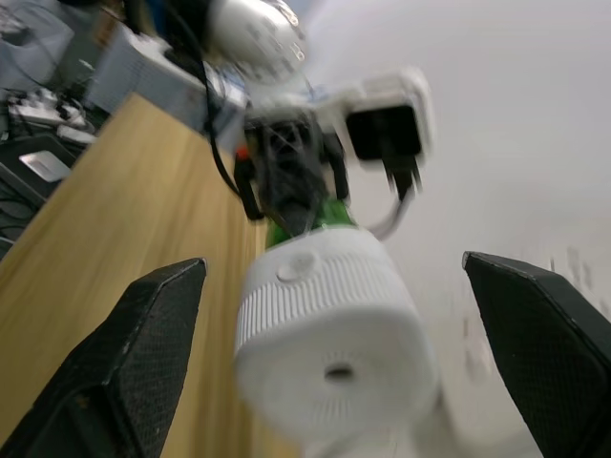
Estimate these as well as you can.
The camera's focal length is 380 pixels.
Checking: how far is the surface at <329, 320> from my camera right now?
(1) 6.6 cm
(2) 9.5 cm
(2) 9.5 cm
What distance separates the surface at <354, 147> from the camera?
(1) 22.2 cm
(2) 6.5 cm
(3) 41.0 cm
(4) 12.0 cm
(1) 22.2 cm
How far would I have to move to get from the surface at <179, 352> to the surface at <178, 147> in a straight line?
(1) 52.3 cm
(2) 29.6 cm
(1) 52.3 cm
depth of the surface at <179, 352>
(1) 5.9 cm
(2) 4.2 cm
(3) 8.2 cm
(3) 8.2 cm
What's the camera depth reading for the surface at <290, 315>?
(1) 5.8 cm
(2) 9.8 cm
(2) 9.8 cm
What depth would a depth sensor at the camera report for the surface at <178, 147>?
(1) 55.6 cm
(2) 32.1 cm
(1) 55.6 cm
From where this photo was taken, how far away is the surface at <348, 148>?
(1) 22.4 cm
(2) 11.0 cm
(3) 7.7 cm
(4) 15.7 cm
(1) 22.4 cm
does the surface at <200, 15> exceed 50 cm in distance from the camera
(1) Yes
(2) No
(2) No
